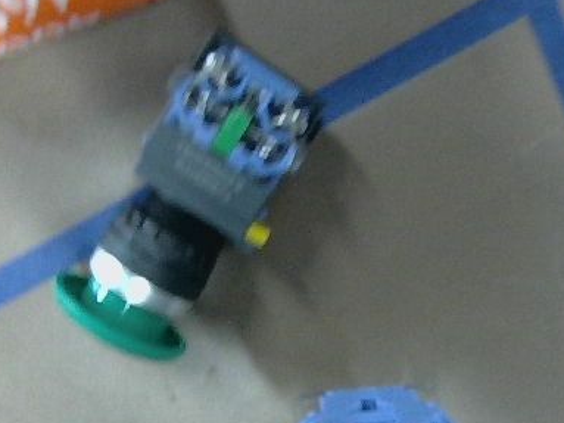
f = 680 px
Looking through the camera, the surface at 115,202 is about 9 in away.
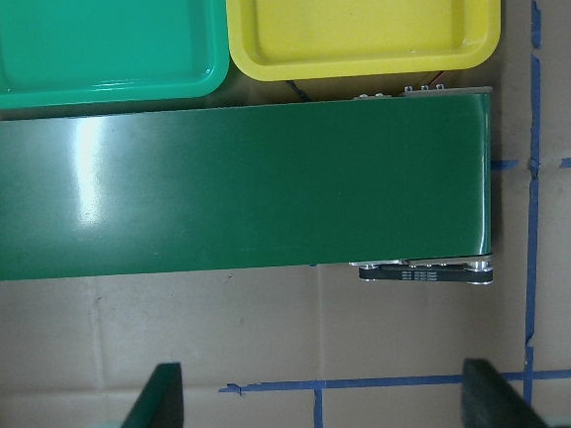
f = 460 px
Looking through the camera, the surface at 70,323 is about 20 in away.
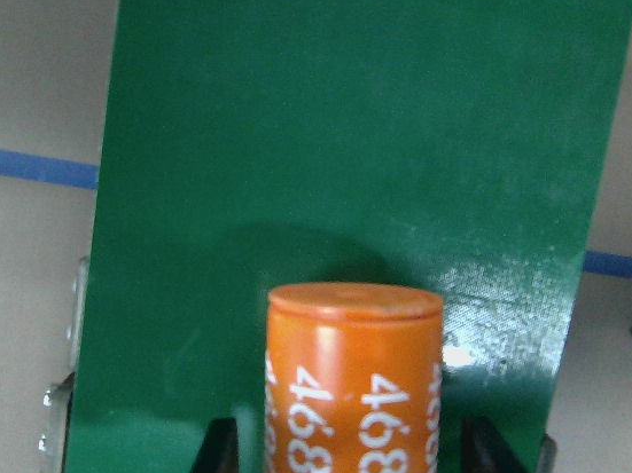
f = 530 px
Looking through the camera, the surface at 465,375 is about 7 in away.
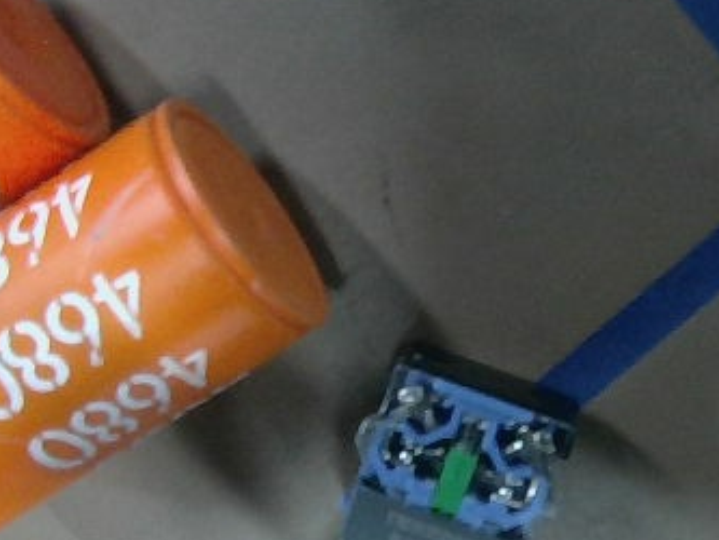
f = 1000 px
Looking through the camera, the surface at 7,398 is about 6 in away.
